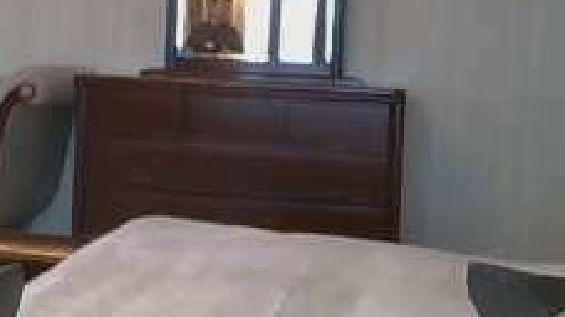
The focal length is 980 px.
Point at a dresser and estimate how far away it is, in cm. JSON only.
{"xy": [298, 157], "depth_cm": 325.4}
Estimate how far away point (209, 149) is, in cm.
331.0
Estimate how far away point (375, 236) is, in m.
3.203
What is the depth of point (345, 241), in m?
1.750
